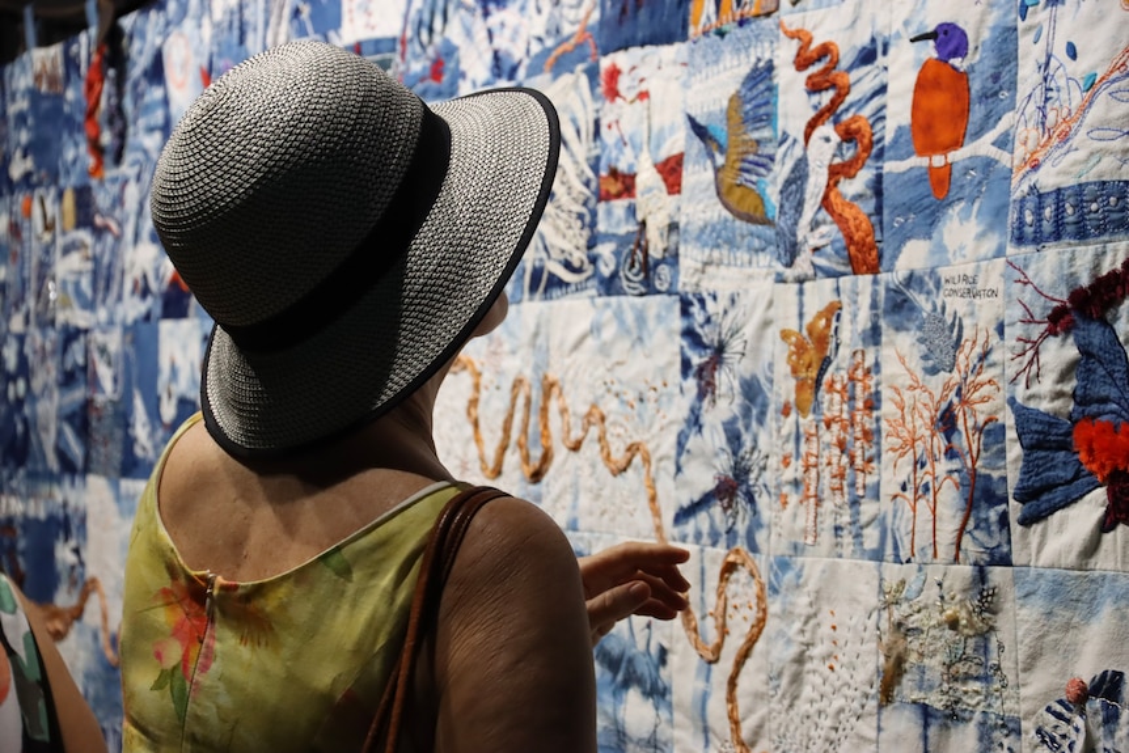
Question: Answer this for the image: the wide-brimmed straw hat at (343,233) closer to the camera than the spot at pixel (855,612)?
Answer: yes

Question: What is the distance between the camera and the spot at pixel (291,168)?
Answer: 1.23 m

Question: Determine the distance from the spot at pixel (291,168) to the wide-brimmed straw hat at (343,233).
Answer: 0.06 m

Question: camera to the spot at pixel (925,490) distance pls
Answer: 1.73 m

Question: Determine the distance from the spot at pixel (956,122) to the spot at pixel (925,490).
Answer: 0.37 m

